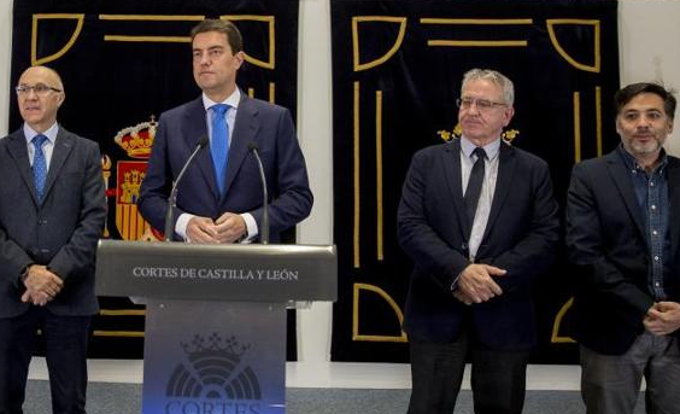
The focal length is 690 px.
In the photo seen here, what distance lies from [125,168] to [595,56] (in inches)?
114

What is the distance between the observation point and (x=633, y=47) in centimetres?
420

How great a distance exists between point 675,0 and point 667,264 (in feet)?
8.53

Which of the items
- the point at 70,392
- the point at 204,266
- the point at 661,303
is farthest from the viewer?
the point at 70,392

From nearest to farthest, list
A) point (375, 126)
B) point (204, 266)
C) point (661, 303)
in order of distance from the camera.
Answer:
point (204, 266) → point (661, 303) → point (375, 126)

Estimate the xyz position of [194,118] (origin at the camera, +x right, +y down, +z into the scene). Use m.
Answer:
(-0.49, -0.30, 2.33)

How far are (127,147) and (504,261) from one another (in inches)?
106

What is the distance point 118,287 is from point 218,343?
0.27m

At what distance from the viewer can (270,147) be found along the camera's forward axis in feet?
7.65

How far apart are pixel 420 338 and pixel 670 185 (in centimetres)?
99

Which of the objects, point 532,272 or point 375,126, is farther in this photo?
point 375,126

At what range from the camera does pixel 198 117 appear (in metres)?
2.33

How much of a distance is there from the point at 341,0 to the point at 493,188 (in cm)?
223

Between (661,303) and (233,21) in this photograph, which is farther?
(233,21)

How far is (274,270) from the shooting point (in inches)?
62.4

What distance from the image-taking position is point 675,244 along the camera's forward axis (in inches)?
89.2

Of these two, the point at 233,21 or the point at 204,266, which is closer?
the point at 204,266

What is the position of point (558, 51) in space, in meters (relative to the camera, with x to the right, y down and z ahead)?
(1.32, -0.94, 4.14)

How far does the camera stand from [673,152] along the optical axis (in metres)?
4.18

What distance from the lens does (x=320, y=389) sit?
163 inches

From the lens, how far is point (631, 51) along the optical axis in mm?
4203

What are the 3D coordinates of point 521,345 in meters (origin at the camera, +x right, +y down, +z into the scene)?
(0.60, 0.46, 2.28)

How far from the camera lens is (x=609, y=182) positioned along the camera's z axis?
7.65ft
